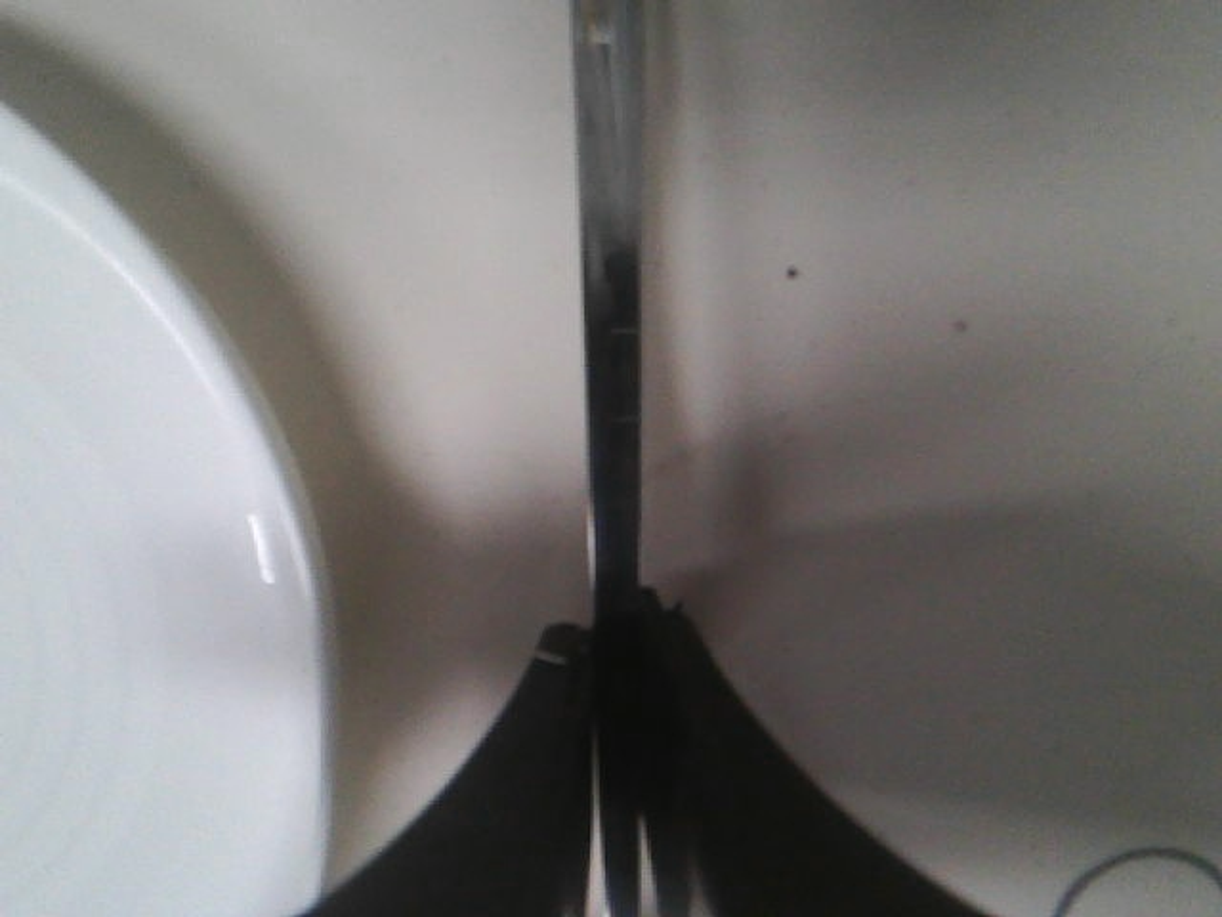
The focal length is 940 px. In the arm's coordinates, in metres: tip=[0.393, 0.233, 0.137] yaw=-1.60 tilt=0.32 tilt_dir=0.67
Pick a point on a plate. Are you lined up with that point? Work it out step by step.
Plate: at (163, 635)
Spot straight below the gripper: (629, 694)
Error right in the picture ≈ -0.071 m
Error up in the picture ≈ 0.002 m
Picture right, in the arm's axes = (cos(yaw), sin(yaw)) = (cos(-1.60), sin(-1.60)) = (-0.029, -1.000)
Picture up, in the arm's axes = (-sin(yaw), cos(yaw)) = (1.000, -0.029)
Move = error right · picture right + error up · picture up = -0.071 · (-0.029, -1.000) + 0.002 · (1.000, -0.029) = (0.004, 0.071) m
New position = tip + move = (0.393, 0.233) + (0.004, 0.071) = (0.397, 0.304) m
Length of the move = √(0.004² + 0.071²) = 0.071 m
Lined up (within 0.02 m)? 0.071 ≥ 0.02, so no
